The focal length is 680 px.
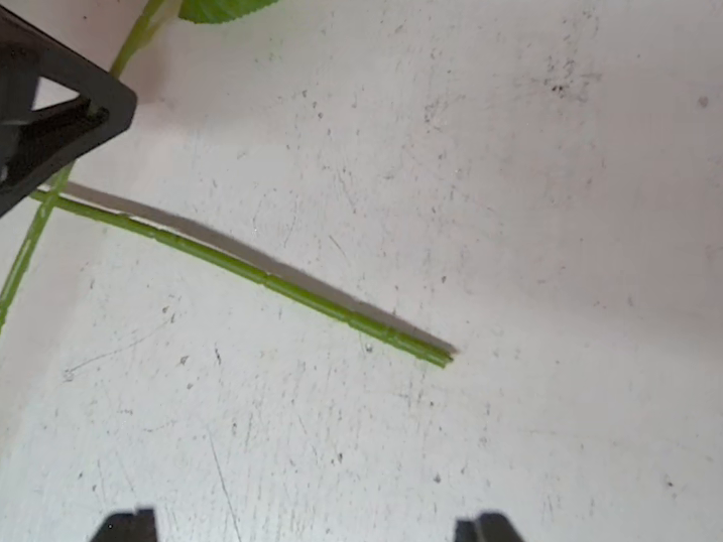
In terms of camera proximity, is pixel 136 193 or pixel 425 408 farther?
pixel 136 193

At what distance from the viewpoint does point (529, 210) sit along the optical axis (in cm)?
23.7

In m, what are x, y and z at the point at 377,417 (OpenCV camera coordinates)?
(0.004, 0.046, 0.248)

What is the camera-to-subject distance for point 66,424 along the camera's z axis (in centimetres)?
28.4

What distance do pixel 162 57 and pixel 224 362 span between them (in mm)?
126

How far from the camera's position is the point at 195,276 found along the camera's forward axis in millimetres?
272

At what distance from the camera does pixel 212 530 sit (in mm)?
262

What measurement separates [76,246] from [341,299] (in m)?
0.124

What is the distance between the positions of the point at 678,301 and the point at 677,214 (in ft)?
0.085

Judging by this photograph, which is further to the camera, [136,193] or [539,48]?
[136,193]

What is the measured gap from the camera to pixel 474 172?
0.797 feet

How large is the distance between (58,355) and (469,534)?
0.243 meters

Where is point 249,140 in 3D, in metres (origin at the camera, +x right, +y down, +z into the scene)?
(-0.047, -0.050, 0.270)

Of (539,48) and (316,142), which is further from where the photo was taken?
(316,142)

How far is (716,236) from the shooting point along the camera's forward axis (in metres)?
0.221

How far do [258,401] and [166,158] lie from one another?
10.2 cm

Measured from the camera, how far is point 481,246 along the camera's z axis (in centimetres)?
24.1

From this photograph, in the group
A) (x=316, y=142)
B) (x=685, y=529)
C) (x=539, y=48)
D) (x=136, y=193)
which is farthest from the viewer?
(x=136, y=193)

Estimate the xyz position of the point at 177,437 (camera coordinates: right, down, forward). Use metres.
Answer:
(-0.072, 0.058, 0.269)

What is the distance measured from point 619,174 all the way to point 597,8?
0.185ft

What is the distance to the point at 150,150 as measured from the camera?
284mm

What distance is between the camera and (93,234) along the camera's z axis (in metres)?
0.289

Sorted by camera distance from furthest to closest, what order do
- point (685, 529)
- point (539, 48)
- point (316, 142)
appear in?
point (316, 142), point (539, 48), point (685, 529)
